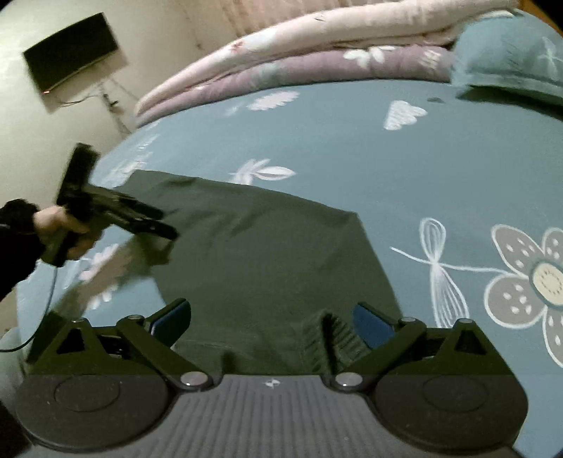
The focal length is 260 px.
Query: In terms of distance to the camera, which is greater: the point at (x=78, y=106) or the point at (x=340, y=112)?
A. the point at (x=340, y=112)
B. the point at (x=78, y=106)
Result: B
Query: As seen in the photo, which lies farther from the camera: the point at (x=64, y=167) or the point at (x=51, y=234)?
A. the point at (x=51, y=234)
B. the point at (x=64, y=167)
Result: B
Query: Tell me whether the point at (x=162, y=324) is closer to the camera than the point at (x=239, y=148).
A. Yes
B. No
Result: A
